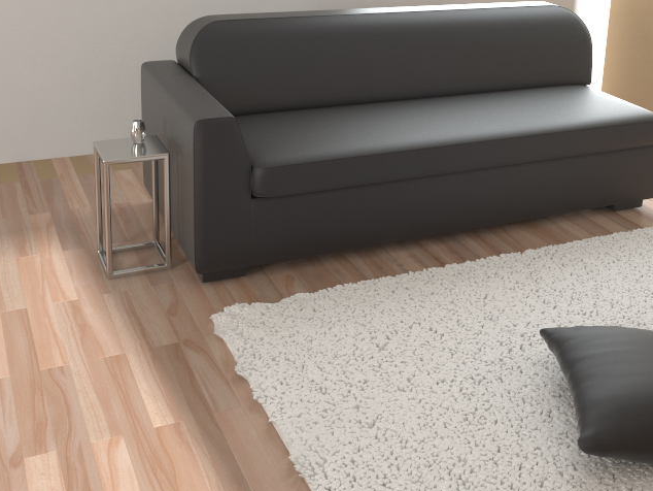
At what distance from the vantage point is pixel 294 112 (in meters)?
3.87

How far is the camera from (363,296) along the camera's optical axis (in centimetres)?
335

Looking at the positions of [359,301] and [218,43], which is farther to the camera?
[218,43]

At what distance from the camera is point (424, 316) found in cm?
323

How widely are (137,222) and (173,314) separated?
32.4 inches

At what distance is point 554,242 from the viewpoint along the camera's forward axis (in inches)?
153

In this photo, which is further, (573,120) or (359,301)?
(573,120)

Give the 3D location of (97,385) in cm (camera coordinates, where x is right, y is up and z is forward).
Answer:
(-68, -41, 291)

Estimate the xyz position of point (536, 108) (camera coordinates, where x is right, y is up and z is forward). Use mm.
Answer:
(950, 608, 4029)

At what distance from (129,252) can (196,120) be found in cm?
77

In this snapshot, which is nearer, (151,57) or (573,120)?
(573,120)

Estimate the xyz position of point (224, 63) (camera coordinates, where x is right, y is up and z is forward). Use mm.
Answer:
(-435, 761, 3795)

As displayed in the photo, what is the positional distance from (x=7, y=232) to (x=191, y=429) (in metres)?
1.59

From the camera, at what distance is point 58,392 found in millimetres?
2872

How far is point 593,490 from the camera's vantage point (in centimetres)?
244

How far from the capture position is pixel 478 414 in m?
2.73

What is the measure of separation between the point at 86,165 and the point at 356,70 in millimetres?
1506

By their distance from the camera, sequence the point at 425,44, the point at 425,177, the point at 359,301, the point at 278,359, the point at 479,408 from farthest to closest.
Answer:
the point at 425,44 > the point at 425,177 > the point at 359,301 > the point at 278,359 > the point at 479,408

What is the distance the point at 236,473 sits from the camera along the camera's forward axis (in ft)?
8.37

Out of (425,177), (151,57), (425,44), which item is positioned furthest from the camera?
(151,57)

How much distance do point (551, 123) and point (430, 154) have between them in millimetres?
644

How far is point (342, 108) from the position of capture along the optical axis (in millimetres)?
3947

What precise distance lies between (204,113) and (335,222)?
26.8 inches
